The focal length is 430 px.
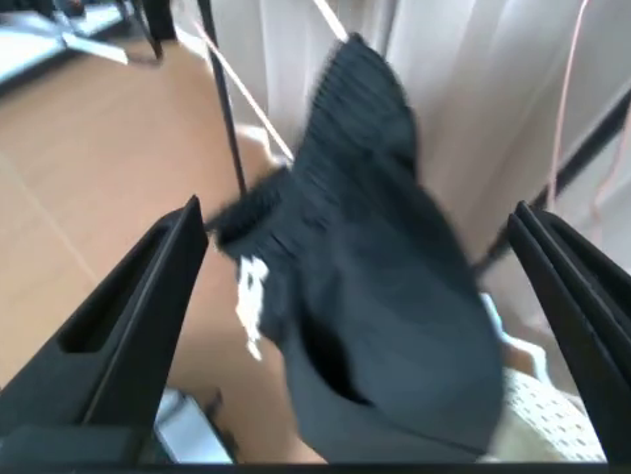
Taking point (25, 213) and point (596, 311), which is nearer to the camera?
point (596, 311)

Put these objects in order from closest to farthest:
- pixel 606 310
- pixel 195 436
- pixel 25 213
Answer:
pixel 606 310 < pixel 195 436 < pixel 25 213

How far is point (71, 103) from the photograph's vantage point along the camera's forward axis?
1.617 meters

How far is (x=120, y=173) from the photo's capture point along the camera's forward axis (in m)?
1.486

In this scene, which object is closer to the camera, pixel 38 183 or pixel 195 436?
pixel 195 436

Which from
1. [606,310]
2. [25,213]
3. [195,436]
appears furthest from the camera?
[25,213]

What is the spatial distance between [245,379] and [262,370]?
53mm

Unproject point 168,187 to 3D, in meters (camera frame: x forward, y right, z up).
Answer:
(1.466, -0.501, 0.169)

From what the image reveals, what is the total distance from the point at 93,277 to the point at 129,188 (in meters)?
0.323

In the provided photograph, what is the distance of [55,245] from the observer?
1.365 m

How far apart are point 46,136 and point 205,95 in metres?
0.587

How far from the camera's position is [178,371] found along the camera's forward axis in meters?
1.214

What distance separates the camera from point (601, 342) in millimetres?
114

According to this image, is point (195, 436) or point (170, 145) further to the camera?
point (170, 145)

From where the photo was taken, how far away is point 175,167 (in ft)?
4.926

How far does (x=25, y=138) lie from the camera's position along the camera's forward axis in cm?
154.2

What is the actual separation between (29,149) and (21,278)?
49.9 cm

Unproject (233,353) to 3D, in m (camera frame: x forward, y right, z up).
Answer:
(1.239, -0.238, -0.338)

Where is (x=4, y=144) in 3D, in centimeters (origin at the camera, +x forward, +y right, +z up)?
(153.1, -111.1, 33.2)

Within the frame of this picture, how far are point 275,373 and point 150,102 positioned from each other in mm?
1114

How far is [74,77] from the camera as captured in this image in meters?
1.677

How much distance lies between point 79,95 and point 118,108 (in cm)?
17.5

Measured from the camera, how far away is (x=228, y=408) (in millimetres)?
1178
